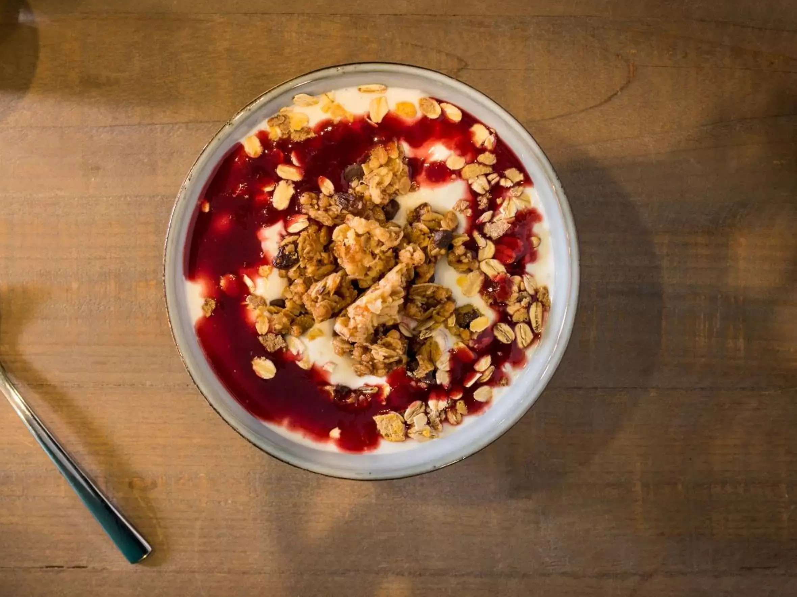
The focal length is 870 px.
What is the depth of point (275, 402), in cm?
32.3
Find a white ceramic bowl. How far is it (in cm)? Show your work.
Position in the image: (519, 381)
Edges: (328, 68), (431, 470)
Size in the image = √((431 - 328)² + (470 - 68)²) = 415 px
True size ≈ 14.9 cm
Depth = focal length × true size / size in the image = 870 × 14.9 / 415 = 31.2 cm
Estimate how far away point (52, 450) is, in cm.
34.0
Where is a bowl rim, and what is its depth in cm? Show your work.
Position in the image: (526, 142)
Edges: (186, 176), (569, 331)
Size in the image = √((569 - 186)² + (331 - 176)²) = 413 px
True size ≈ 14.6 cm
Depth = focal length × true size / size in the image = 870 × 14.6 / 413 = 30.8 cm
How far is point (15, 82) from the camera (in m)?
0.349
